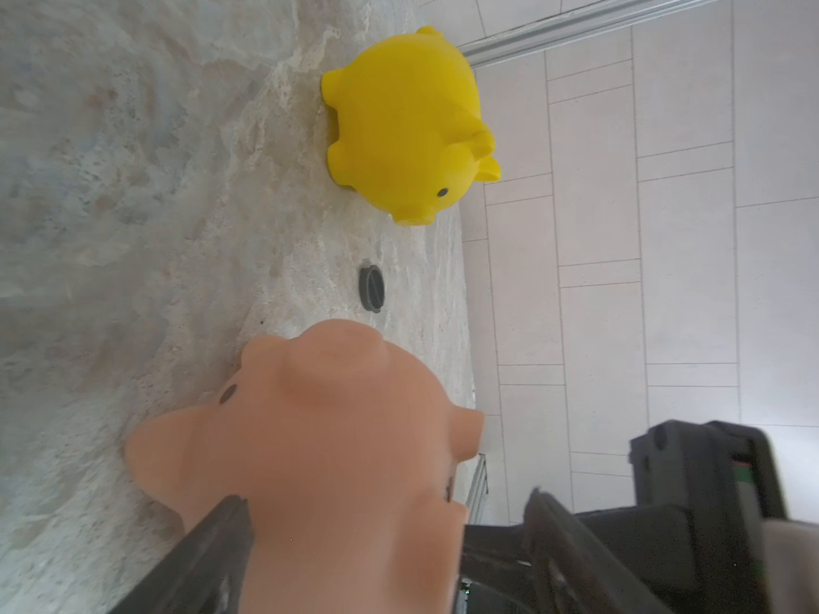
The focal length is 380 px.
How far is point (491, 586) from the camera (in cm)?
12.9
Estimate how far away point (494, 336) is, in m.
0.77
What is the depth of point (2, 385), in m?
0.10
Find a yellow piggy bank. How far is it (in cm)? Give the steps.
Location: (413, 149)
Opposite edges: (327, 157), (480, 108)
Apparent span = sqrt((480 - 327)^2 + (157 - 108)^2) = 161 px
Physical span: about 10.5 cm
Distance = focal length * physical span / apparent span = 380 * 10.5 / 161 = 24.8 cm
